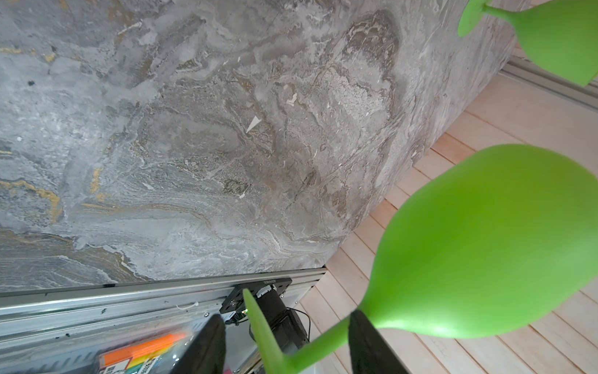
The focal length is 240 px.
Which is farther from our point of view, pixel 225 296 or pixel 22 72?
pixel 225 296

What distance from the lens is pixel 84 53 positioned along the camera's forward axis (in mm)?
132

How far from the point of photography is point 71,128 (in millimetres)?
149

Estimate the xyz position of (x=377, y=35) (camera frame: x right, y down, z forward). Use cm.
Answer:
(8.6, -15.6, 27.4)

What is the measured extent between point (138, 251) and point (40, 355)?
0.482 feet

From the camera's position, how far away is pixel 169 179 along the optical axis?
8.56 inches

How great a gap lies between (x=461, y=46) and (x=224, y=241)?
0.47 metres

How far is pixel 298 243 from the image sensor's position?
1.643 ft

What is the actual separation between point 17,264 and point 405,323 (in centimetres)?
27.2

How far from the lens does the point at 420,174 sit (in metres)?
0.71

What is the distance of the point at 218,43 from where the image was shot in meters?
0.17

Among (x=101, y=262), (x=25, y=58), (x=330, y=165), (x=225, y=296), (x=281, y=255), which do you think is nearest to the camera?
(x=25, y=58)

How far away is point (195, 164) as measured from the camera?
0.23m

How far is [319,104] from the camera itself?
11.10 inches

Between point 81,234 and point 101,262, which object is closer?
point 81,234

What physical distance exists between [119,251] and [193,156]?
0.12m

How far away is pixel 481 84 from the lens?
0.59m

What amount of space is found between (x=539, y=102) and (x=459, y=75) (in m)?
0.30

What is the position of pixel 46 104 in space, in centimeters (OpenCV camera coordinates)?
(-14.7, -4.5, 13.5)

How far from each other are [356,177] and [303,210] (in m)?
0.13

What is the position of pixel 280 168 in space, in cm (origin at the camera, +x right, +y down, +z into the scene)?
(-2.4, -2.2, 31.1)

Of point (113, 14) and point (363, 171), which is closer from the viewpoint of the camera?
point (113, 14)

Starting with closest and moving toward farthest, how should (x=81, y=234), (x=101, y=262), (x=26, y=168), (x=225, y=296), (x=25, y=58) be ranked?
(x=25, y=58), (x=26, y=168), (x=81, y=234), (x=101, y=262), (x=225, y=296)
